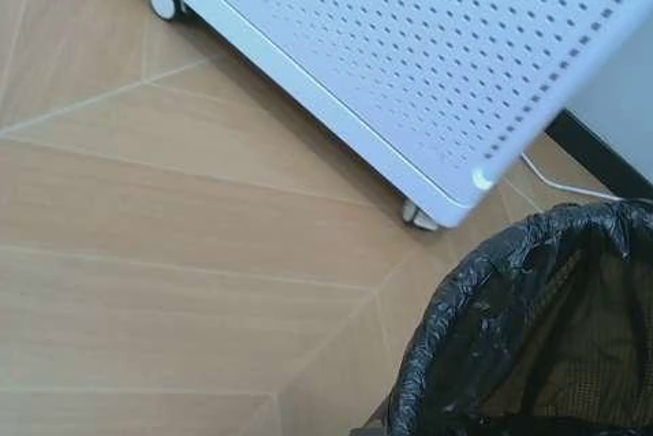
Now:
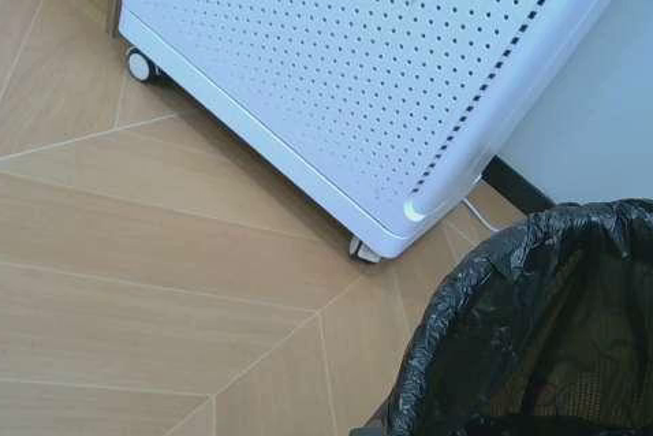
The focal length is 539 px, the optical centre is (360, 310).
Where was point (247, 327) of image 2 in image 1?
[303, 311]
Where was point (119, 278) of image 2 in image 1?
[163, 262]
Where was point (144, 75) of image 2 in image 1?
[169, 14]
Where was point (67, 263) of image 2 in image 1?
[106, 247]
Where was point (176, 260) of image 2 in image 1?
[222, 237]
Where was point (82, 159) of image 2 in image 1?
[110, 120]
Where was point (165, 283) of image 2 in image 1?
[213, 265]
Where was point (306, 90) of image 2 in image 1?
[363, 37]
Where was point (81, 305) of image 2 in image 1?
[126, 297]
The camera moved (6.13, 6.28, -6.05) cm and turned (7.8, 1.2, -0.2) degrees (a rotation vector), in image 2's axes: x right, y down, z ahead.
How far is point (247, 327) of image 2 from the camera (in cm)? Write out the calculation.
In image 1: (303, 311)
Lens distortion: small
Without the rotation = (303, 311) rotated by (-7.8, -1.2, 0.2) degrees = (291, 385)
Disparity in y = 385 - 327 = 58 px
Pixels from centre = 385 - 310 = 75 px
Depth = (focal length * move down - pixels from centre * move ahead) / disparity = (539 * 6.28 - 75 * (-6.05)) / 58 = (3384.92 - (-453.75)) / 58 = 3838.67 / 58 = 66.2 cm
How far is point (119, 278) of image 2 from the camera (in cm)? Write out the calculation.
In image 1: (163, 262)
Lens distortion: small
Without the rotation = (163, 262) rotated by (-7.8, -1.2, 0.2) degrees = (151, 335)
Disparity in y = 335 - 278 = 57 px
Pixels from centre = 335 - 310 = 25 px
Depth = (focal length * move down - pixels from centre * move ahead) / disparity = (539 * 6.28 - 25 * (-6.05)) / 57 = (3384.92 - (-151.25)) / 57 = 3536.17 / 57 = 62.0 cm
